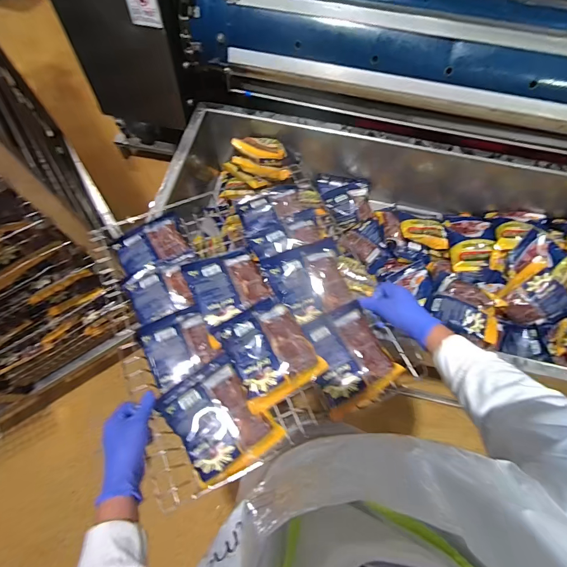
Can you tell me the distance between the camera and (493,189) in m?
0.917

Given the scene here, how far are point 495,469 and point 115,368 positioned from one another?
145.9cm

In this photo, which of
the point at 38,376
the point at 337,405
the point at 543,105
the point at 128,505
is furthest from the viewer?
the point at 38,376

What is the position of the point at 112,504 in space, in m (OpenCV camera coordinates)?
(-0.213, 0.275, 0.418)

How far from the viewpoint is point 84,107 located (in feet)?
5.742

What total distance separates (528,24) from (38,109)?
5.440 feet

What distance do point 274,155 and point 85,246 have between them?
47.3cm

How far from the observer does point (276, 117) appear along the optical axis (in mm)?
849

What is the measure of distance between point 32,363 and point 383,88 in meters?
1.227

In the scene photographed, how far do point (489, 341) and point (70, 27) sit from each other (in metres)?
1.191

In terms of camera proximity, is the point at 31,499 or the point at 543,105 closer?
the point at 543,105

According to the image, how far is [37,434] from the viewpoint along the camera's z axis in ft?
4.406

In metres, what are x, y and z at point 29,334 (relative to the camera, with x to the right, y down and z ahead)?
(-0.713, 0.142, 0.942)

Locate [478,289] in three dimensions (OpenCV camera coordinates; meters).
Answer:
(0.472, 0.014, 0.813)

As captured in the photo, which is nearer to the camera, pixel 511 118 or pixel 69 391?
pixel 511 118

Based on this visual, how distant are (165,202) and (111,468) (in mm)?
529

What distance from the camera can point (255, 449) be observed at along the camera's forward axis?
0.526 meters

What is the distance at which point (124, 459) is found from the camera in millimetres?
447

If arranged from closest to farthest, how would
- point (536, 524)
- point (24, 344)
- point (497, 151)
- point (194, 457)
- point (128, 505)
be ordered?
point (536, 524) < point (128, 505) < point (194, 457) < point (497, 151) < point (24, 344)

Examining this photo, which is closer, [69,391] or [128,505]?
[128,505]

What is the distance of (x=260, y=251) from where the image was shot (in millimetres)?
663

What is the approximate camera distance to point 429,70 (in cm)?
70.5

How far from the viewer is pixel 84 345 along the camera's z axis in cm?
114.3
